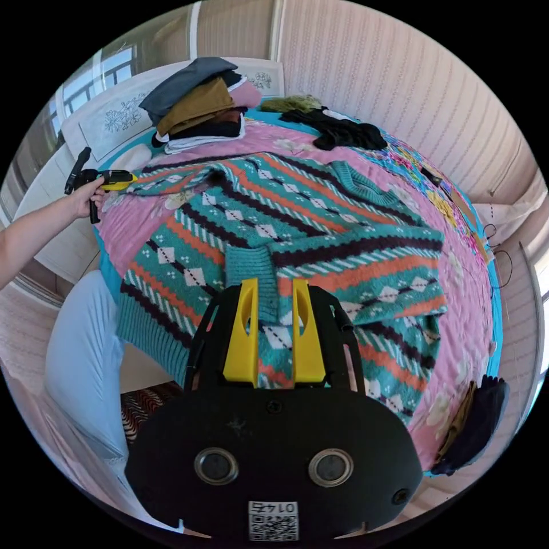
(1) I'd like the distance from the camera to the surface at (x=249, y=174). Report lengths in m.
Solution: 0.314 m
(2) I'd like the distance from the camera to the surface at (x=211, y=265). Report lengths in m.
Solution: 0.240 m
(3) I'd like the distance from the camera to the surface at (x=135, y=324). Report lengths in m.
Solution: 0.211 m
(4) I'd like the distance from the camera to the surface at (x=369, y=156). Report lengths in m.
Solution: 0.503 m
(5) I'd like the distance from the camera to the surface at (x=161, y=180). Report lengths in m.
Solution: 0.335 m
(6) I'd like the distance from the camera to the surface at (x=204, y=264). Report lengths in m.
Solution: 0.239 m
